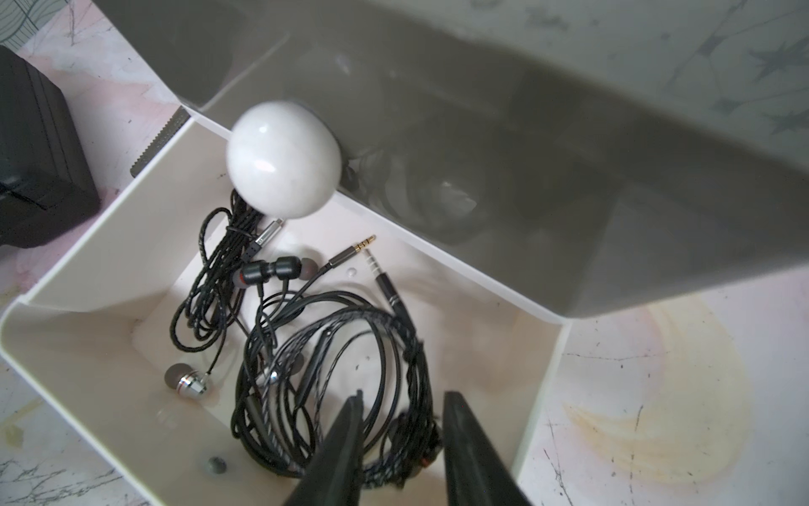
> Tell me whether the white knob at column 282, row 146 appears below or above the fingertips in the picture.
above
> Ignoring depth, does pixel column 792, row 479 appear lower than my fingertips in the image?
yes
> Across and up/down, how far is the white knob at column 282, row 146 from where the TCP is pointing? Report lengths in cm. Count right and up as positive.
-3, 8
